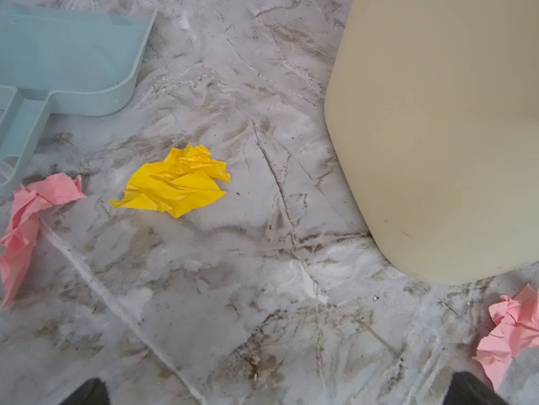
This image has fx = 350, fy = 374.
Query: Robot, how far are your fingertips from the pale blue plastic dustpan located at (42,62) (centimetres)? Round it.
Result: ~30 centimetres.
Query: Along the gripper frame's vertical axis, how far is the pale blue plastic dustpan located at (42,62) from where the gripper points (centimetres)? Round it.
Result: 6 centimetres up.
